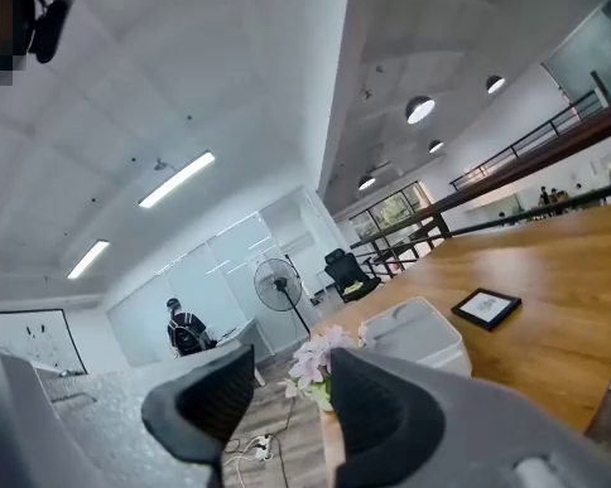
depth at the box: 0.37 meters
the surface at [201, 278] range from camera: 3.15 meters
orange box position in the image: not in this picture
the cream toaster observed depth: not in this picture
